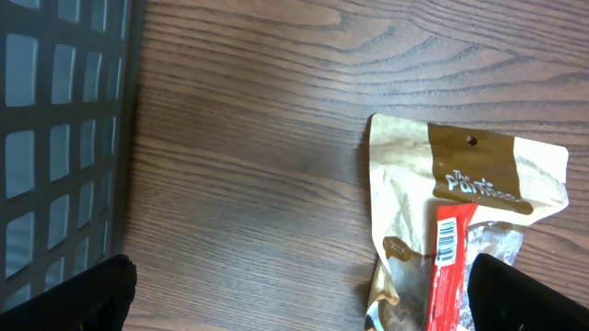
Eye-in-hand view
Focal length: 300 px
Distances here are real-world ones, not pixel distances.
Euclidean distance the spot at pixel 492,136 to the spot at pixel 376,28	12.3 cm
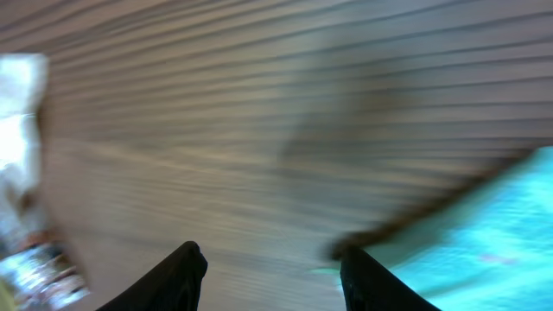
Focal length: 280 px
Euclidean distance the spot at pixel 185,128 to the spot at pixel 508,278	20.0 cm
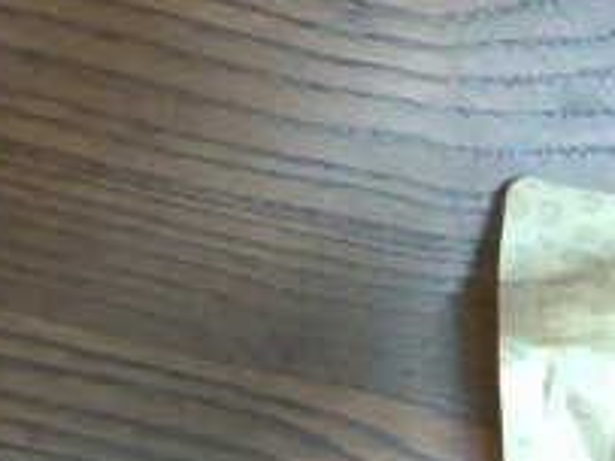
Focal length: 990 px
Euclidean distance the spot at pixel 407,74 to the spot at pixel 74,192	8.3 cm
